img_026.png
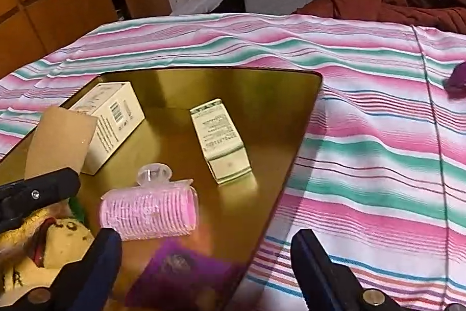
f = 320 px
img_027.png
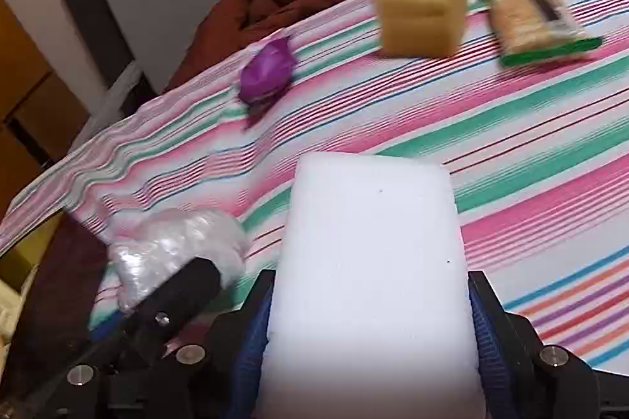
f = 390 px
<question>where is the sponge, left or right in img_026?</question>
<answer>Left</answer>
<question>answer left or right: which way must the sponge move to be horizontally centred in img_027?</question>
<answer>Left</answer>
